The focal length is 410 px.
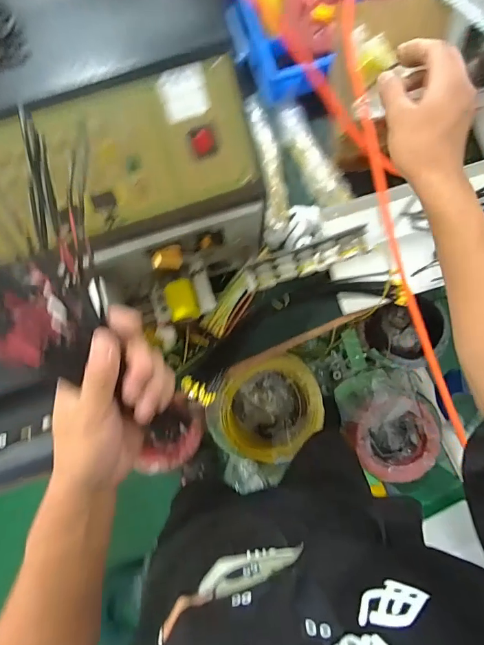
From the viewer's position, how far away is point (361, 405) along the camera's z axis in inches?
51.98

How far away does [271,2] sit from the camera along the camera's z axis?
0.722m

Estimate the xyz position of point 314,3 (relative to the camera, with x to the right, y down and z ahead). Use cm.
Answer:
(12.5, -54.9, 70.5)

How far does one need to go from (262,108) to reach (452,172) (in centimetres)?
47.8

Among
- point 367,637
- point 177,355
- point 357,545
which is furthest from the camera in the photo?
point 177,355

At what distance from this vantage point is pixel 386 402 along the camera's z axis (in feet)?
4.131

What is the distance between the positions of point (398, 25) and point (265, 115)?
25.8 cm

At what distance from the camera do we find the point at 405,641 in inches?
10.32

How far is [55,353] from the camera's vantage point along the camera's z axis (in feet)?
0.964

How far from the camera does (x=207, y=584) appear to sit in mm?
350

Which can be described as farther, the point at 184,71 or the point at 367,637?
the point at 184,71

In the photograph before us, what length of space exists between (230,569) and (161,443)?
1.056 meters

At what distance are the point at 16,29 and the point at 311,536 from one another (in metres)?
0.580

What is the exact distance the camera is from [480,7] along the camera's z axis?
627 mm

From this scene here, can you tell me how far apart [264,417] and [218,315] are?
2.335 ft

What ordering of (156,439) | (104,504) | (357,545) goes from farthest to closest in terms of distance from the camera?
(156,439) > (357,545) > (104,504)

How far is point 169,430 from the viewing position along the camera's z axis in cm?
136.0

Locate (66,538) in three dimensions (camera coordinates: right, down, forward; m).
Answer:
(-0.140, 0.173, 0.327)

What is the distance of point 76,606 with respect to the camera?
0.344 meters

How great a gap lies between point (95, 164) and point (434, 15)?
1.998ft

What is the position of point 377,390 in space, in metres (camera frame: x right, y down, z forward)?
(0.431, 0.218, 1.306)

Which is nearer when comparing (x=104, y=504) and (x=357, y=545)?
(x=104, y=504)

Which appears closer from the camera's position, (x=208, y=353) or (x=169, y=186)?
(x=169, y=186)
